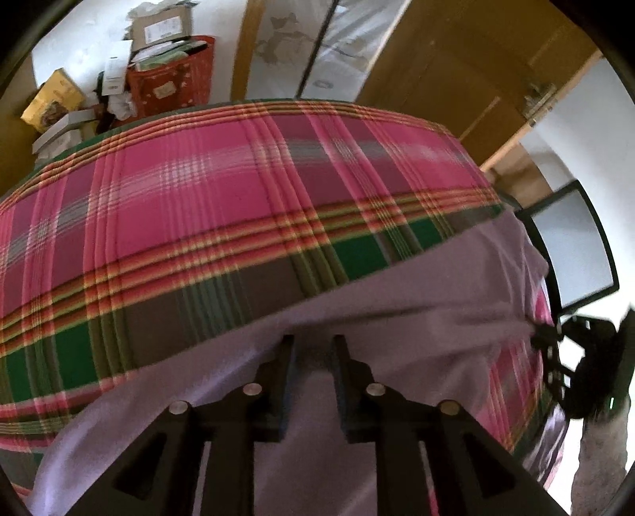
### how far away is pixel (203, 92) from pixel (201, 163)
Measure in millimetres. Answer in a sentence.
In the real scene, pixel (201, 163) and pixel (203, 92) are separated by 840 millimeters, point to point.

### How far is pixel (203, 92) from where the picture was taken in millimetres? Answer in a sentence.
The distance between the camera and pixel (203, 92) comes out to 630 millimeters.

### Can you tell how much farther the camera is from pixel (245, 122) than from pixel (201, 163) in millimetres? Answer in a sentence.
The difference in camera distance, pixel (245, 122) minus pixel (201, 163), is 27 millimeters.

